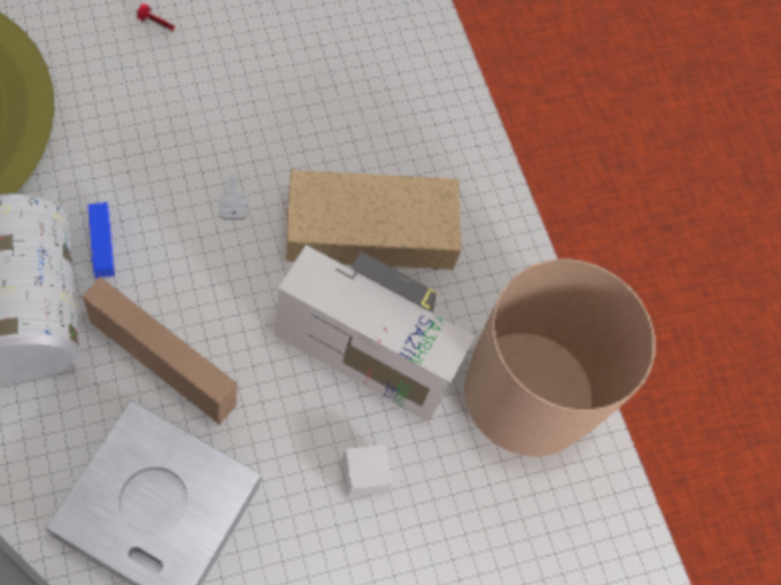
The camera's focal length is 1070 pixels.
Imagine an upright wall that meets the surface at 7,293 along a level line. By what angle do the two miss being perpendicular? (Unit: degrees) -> 2 degrees
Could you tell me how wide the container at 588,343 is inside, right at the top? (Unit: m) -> 0.097 m
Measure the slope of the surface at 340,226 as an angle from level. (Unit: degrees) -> 0 degrees
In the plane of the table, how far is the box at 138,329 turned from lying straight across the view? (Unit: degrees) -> 36 degrees
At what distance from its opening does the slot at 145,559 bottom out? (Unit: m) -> 0.016 m
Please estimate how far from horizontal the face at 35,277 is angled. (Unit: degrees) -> 27 degrees
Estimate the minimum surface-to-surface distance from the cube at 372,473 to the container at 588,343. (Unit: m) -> 0.068 m
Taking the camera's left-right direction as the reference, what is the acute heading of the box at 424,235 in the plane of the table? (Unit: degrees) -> 0 degrees
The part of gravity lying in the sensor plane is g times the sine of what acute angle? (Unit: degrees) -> 25 degrees
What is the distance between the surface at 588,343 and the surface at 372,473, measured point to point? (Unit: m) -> 0.179 m
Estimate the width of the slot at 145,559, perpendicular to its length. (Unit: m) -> 0.008 m
